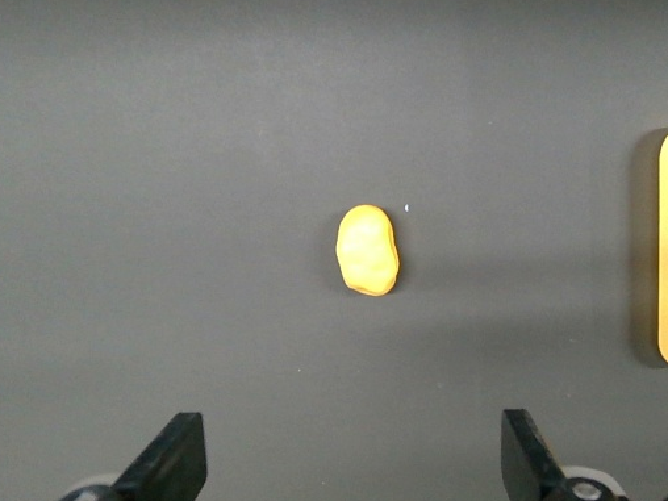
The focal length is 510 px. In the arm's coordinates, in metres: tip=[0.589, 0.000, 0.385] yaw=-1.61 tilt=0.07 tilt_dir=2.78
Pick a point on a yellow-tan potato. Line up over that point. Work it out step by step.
Yellow-tan potato: pixel (367, 250)
Spot straight below the gripper: (384, 259)
Gap right in the picture ≈ -0.016 m
Gap up in the picture ≈ 0.010 m
Picture right, in the arm's axes = (cos(yaw), sin(yaw)) = (cos(-1.61), sin(-1.61)) = (-0.039, -0.999)
Picture up, in the arm's axes = (-sin(yaw), cos(yaw)) = (0.999, -0.039)
Move = gap right × picture right + gap up × picture up = -0.016 × (-0.039, -0.999) + 0.010 × (0.999, -0.039) = (0.011, 0.016) m
Goal = tip + move = (0.589, 0.000) + (0.011, 0.016) = (0.600, 0.016) m
Distance to move = √(0.011² + 0.016²) = 0.019 m
Already lined up (within 0.02 m)? 0.019 < 0.02, so yes
